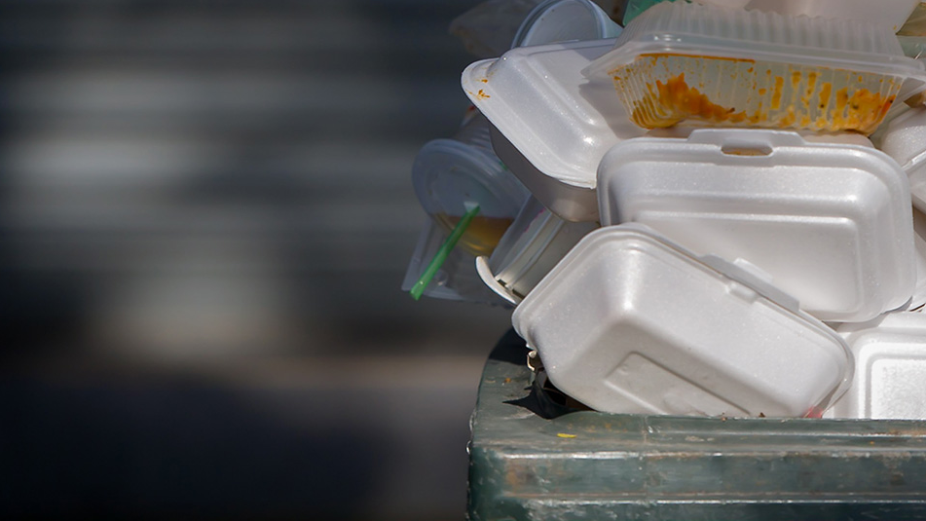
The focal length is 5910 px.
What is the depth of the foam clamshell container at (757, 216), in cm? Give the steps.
Opposite edges: (598, 214), (924, 240)
Real size ≈ 18.6 cm
Size in pixels = √((924 - 598)² + (240 - 214)²) = 327 px
Distance = focal length × real size / size in pixels = 5910 × 18.6 / 327 = 336.2 cm
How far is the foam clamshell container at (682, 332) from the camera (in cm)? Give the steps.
Opposite edges: (540, 283), (829, 404)
Real size ≈ 17.6 cm
Size in pixels = √((829 - 540)² + (404 - 283)²) = 313 px
Distance = focal length × real size / size in pixels = 5910 × 17.6 / 313 = 332.3 cm
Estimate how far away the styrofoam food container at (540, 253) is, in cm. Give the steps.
Opposite edges: (508, 304), (593, 223)
Real size ≈ 7.0 cm
Size in pixels = √((593 - 508)² + (304 - 223)²) = 117 px
Distance = focal length × real size / size in pixels = 5910 × 7.0 / 117 = 353.6 cm
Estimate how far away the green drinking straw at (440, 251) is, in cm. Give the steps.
Opposite edges: (477, 203), (412, 298)
Real size ≈ 7.0 cm
Size in pixels = √((477 - 412)² + (298 - 203)²) = 115 px
Distance = focal length × real size / size in pixels = 5910 × 7.0 / 115 = 359.7 cm
